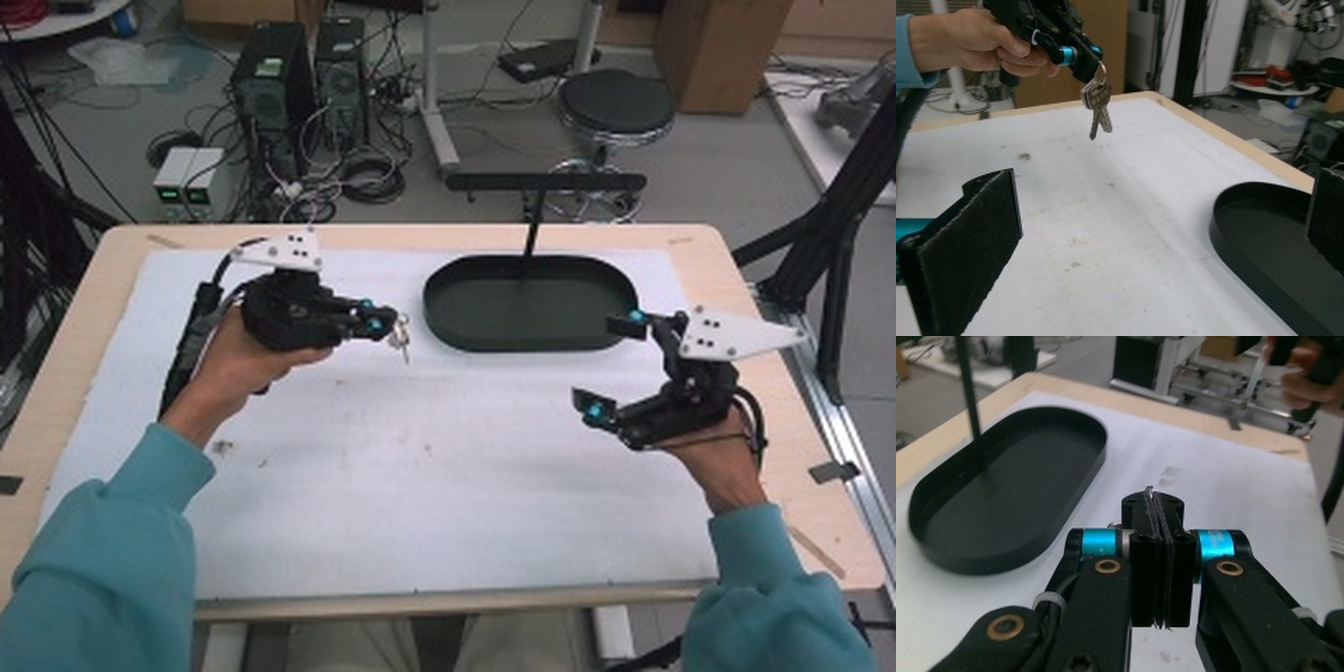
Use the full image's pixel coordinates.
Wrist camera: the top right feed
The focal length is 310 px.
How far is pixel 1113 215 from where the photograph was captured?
1.239ft

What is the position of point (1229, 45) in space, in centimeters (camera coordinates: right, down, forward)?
(87.1, -97.0, 237.0)

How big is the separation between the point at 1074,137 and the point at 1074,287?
0.31 meters

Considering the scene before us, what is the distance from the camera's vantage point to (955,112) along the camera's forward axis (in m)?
1.99

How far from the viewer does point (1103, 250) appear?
0.33 m

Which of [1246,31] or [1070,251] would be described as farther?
[1246,31]

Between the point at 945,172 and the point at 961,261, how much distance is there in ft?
1.44

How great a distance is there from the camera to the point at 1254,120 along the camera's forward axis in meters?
2.39

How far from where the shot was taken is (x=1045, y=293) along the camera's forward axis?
283 millimetres

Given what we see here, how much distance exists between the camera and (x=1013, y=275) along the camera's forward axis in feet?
0.98

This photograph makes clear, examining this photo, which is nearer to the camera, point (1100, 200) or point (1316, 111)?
point (1100, 200)

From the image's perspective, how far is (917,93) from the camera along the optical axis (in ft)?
1.15

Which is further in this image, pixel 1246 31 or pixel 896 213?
pixel 1246 31

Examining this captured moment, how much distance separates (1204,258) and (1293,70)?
3.16m

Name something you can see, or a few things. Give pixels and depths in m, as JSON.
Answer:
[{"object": "keys", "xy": [1096, 105], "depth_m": 0.258}]

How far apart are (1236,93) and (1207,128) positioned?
8.075ft

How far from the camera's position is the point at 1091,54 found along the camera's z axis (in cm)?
25.3

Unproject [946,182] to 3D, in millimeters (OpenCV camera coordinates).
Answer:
(-238, 20, 426)
